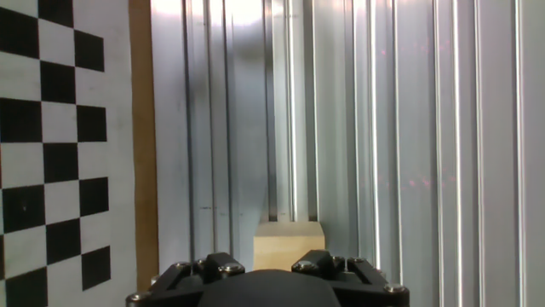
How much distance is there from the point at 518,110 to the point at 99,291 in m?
0.413

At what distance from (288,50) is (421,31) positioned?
129 mm

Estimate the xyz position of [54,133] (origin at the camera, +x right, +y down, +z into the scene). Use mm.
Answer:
(-162, -12, 284)

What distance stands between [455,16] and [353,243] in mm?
240

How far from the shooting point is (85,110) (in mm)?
309

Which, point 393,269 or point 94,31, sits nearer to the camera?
point 94,31

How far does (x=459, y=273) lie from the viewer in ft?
1.239

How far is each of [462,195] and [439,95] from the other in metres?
0.100

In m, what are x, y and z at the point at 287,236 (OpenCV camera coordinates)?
(0.010, 0.073, 0.323)

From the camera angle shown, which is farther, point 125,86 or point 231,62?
point 231,62

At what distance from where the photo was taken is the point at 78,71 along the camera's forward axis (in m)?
0.304

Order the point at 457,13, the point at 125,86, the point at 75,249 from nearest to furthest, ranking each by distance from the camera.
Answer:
the point at 75,249 < the point at 125,86 < the point at 457,13

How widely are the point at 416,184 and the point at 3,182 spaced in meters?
0.340

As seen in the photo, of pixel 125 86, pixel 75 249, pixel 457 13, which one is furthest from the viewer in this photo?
pixel 457 13

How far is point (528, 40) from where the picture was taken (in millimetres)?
370

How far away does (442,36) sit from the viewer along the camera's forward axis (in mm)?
373

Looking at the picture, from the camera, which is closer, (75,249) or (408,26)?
(75,249)

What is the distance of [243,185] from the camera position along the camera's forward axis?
384mm

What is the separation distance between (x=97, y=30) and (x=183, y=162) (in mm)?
140

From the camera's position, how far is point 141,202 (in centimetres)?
36.6

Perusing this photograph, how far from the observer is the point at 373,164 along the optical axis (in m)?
0.379

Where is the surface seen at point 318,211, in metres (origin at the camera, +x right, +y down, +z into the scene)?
(0.044, 0.061, 0.381)

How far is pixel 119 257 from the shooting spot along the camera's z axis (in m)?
0.340
